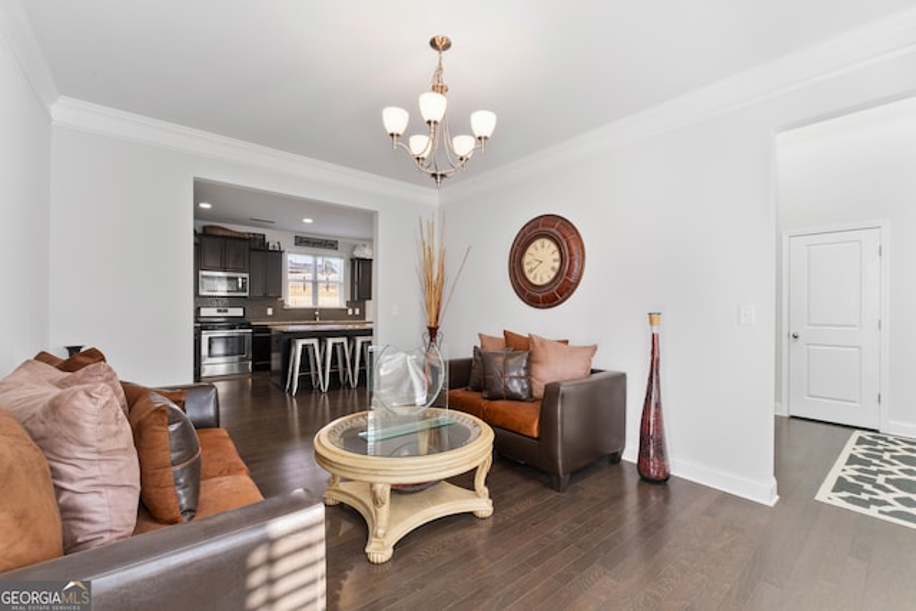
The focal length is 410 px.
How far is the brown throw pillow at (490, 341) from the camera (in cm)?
371.5
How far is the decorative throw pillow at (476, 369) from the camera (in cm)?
347.3
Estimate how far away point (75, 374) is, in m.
1.489
